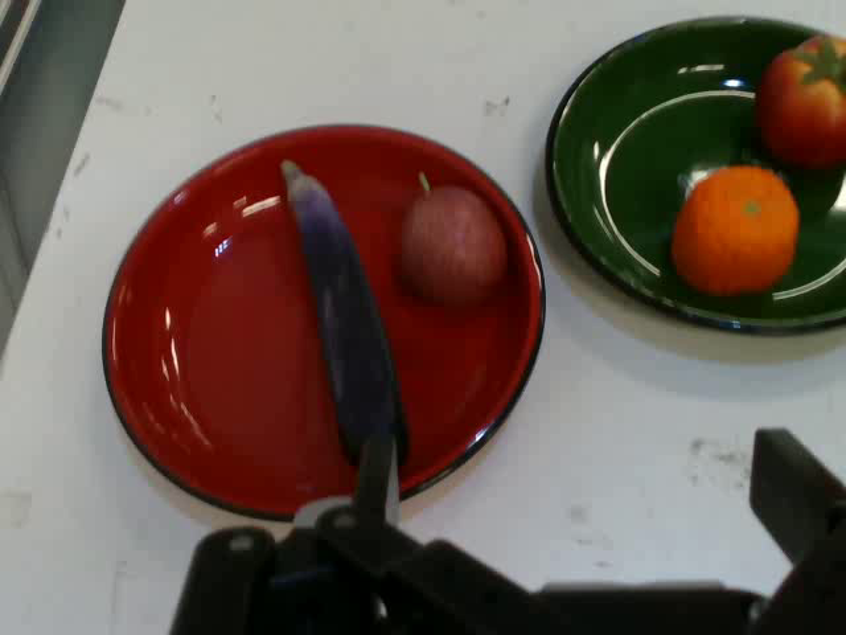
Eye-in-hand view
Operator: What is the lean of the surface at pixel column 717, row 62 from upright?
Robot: 44 deg
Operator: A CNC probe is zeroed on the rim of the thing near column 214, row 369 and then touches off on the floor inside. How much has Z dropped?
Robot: 3.4 centimetres
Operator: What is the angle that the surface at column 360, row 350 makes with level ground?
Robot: 2 deg
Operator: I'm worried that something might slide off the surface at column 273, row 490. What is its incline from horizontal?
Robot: 53 deg
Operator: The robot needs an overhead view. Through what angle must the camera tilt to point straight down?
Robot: 28 deg
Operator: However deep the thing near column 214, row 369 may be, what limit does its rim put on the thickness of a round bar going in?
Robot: 23.0 centimetres
